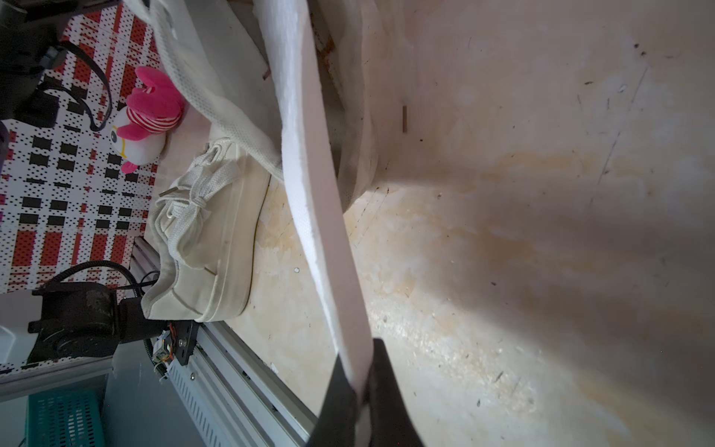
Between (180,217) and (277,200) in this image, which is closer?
(180,217)

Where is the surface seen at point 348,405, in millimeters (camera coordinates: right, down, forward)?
(-3, 45, 66)

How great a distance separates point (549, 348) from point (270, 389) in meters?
0.262

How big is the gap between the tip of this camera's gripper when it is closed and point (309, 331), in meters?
0.165

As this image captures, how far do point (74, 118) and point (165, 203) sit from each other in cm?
48.4

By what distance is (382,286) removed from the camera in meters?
0.202

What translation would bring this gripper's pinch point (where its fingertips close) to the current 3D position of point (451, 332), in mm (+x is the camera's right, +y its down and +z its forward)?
(61, 20, 73)

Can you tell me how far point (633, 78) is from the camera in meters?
0.129

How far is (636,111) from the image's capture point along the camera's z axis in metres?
0.127

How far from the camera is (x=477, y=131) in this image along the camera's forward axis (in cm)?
17.2

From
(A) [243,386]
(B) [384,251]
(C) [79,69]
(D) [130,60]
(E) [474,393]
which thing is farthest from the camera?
(D) [130,60]

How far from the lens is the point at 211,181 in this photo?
0.828 feet

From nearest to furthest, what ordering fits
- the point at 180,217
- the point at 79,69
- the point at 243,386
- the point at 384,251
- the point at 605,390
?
the point at 605,390, the point at 384,251, the point at 180,217, the point at 243,386, the point at 79,69

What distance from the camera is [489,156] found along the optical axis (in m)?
0.165

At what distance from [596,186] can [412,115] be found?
125 millimetres

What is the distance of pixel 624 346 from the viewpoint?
0.121 m

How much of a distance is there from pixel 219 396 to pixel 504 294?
355 mm

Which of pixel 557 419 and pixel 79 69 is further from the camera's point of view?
pixel 79 69

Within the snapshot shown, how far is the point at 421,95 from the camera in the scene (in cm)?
19.9

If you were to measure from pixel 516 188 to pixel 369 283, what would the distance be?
0.404 ft

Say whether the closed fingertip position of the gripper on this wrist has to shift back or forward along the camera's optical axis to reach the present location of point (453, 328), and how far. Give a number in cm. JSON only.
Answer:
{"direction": "forward", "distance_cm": 7.2}

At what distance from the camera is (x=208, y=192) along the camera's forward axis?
25.1cm

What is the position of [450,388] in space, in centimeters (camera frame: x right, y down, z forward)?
(5.9, 10.4, 16.5)

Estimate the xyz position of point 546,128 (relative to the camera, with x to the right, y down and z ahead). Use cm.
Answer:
(11.1, -5.1, 14.9)

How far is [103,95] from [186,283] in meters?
0.555

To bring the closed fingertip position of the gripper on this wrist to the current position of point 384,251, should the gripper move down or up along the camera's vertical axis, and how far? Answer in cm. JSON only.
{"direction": "up", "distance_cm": 2.7}
